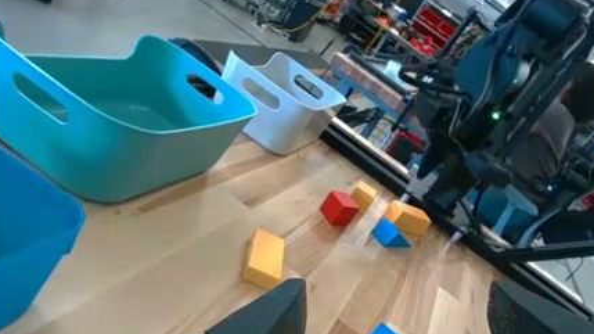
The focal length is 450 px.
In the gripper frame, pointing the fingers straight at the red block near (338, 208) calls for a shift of 0.042 meters left and 0.108 meters down.
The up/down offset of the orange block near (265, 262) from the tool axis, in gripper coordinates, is 0.104 meters down.
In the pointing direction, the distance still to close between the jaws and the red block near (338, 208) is 0.410 meters.
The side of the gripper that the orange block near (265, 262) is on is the left.
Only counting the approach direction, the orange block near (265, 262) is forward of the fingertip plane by 0.247 meters.
